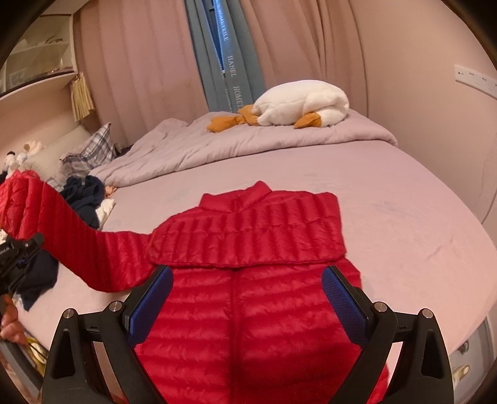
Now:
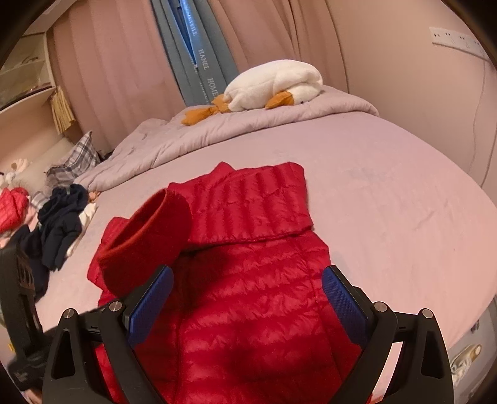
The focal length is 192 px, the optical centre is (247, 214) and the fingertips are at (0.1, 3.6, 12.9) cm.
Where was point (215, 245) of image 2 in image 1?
[262, 265]
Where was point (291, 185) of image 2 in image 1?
[331, 215]
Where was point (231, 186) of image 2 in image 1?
[273, 208]
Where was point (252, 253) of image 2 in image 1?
[297, 274]
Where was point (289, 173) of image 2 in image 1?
[328, 204]
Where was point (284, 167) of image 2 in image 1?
[323, 196]
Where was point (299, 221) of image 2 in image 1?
[337, 249]
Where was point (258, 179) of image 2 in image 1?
[299, 205]
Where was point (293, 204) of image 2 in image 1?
[332, 234]
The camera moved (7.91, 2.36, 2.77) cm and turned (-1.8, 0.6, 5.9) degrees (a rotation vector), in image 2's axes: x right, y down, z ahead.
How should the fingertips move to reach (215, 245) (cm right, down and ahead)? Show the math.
In image 1: (262, 265)
Lens distortion: small
Without the rotation = (262, 265) rotated by (1.8, -0.6, -5.9) degrees = (265, 257)
Parallax in x = 265 − 215 = 50 px
Pixels from centre = 265 − 247 = 18 px
Depth = (focal length × move right − pixels from centre × move ahead) / parallax = (192 × 7.91 − 18 × 2.77) / 50 = (1518.72 − 49.86) / 50 = 1468.86 / 50 = 29.4 cm
Right of the camera ≈ -5.1 cm
Down from the camera ≈ 5.0 cm
Offset = (right, down, depth) − fingertips = (-5.1, 5.0, 29.4) − (0.1, 3.6, 12.9) = (-5.2, 1.4, 16.5) cm
Would the fingertips close on that exact spot? no
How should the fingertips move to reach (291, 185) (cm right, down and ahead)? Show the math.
In image 1: (331, 215)
Lens distortion: too large to triangulate
Depth ≈ 30.9 cm
Right of the camera ≈ 7.2 cm
Down from the camera ≈ -4.8 cm
Offset = (right, down, depth) − fingertips = (7.2, -4.8, 30.9) − (0.1, 3.6, 12.9) = (7.1, -8.4, 18.0) cm
Would the fingertips close on that exact spot? no
